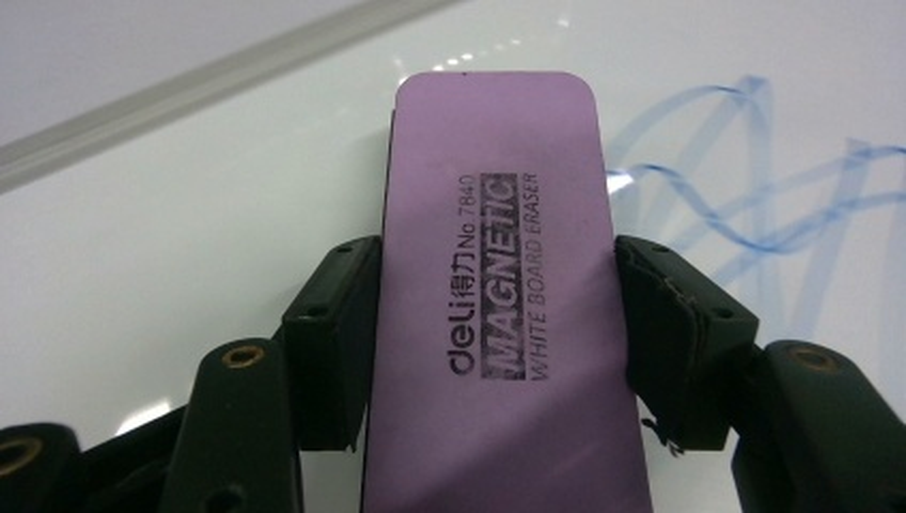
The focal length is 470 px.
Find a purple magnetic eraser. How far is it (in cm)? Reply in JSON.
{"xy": [505, 432], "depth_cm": 7.7}
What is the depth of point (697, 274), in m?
0.08
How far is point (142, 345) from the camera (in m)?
0.12
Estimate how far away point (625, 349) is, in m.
0.08
